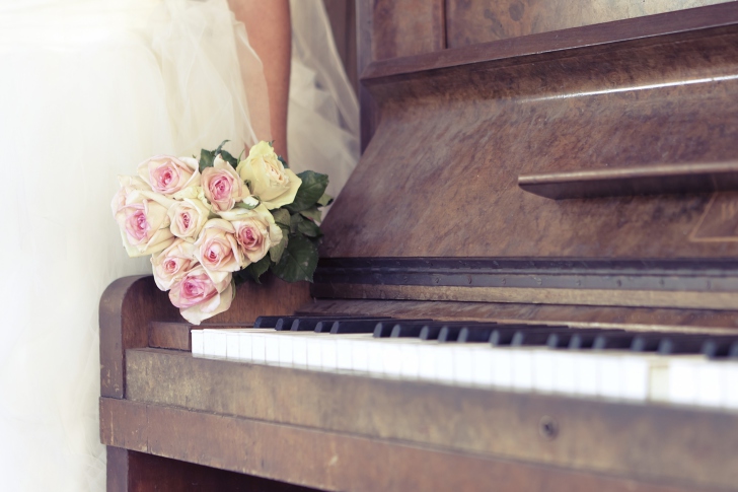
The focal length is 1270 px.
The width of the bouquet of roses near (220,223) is 0.2 m.
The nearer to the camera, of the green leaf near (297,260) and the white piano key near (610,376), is the white piano key.
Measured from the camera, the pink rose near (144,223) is 1.2 m away.
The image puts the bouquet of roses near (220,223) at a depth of 1.2 m.
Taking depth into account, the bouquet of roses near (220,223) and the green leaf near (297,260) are 0.1 m apart.
